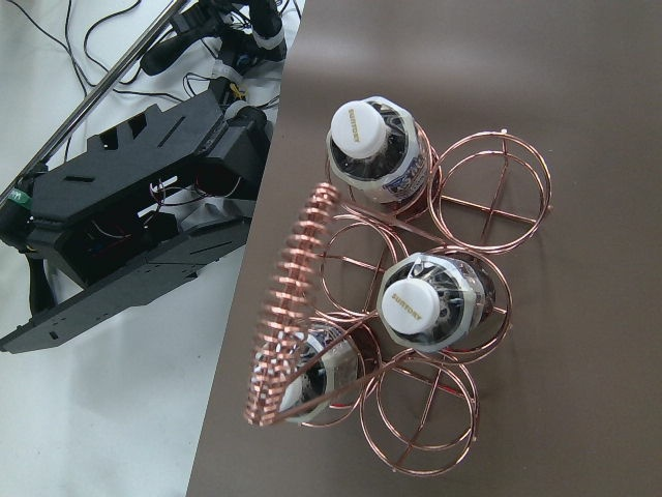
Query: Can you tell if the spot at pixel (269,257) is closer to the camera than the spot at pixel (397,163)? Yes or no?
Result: No.
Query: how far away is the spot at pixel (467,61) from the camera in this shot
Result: 47.4 centimeters.
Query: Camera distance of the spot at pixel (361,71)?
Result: 50.8 centimeters.
